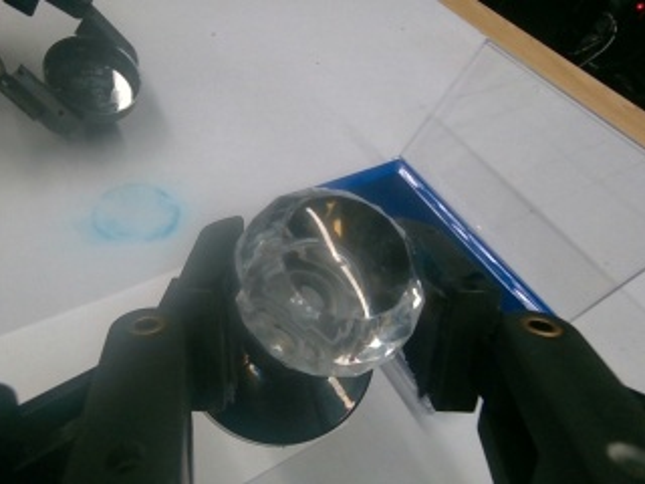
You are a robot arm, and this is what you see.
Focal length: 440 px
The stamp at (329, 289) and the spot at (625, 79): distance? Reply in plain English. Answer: Measured point to point, the stamp at (329, 289) and the spot at (625, 79) are 214 centimeters apart.
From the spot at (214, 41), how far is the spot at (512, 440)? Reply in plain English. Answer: The spot at (214, 41) and the spot at (512, 440) are 38 centimeters apart.
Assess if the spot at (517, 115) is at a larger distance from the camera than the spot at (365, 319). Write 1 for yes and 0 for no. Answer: 1
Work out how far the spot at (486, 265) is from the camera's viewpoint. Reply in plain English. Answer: From the viewpoint of this photo, the spot at (486, 265) is 25 centimeters away.
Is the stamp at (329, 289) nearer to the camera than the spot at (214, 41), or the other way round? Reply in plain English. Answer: Weighing the spot at (214, 41) against the stamp at (329, 289) for camera distance, the nearer is the stamp at (329, 289).
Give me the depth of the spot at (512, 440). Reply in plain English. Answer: The spot at (512, 440) sits 7 centimeters from the camera.
